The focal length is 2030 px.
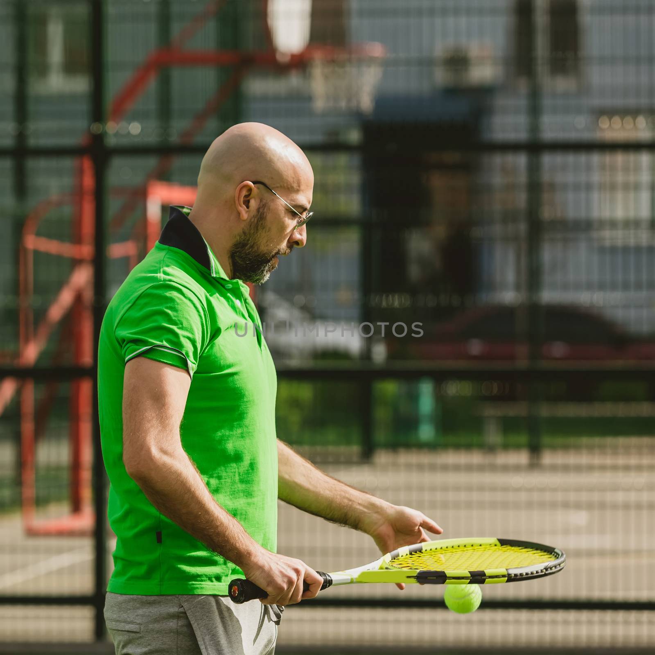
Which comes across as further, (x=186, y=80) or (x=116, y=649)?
(x=186, y=80)

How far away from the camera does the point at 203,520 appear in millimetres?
4508

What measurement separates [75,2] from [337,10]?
6.94 ft

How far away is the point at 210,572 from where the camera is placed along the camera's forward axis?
4.89m

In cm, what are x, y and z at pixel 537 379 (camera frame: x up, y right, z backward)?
(-25, 101, -975)

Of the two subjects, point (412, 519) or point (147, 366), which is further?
point (412, 519)

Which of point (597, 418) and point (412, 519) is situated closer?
point (412, 519)

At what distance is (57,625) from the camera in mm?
11320

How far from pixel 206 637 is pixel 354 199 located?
14873mm

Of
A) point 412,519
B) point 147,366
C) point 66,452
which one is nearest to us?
point 147,366

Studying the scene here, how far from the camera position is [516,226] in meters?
19.8

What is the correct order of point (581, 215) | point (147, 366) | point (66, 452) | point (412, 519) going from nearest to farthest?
point (147, 366)
point (412, 519)
point (581, 215)
point (66, 452)

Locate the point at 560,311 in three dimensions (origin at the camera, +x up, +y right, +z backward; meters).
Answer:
(0.17, 2.47, -21.56)

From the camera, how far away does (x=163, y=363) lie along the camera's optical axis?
450 centimetres

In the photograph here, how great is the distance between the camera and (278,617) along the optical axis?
551 cm

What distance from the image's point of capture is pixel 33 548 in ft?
48.6

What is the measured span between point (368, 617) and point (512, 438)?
8920mm

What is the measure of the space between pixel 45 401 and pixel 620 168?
5.39m

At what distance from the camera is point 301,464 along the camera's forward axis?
5.96 metres

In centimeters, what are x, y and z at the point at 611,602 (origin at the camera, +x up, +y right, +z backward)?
(-131, 136, -970)

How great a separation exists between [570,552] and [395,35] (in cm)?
455

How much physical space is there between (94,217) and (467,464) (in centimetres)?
692

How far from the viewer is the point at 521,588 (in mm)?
12633
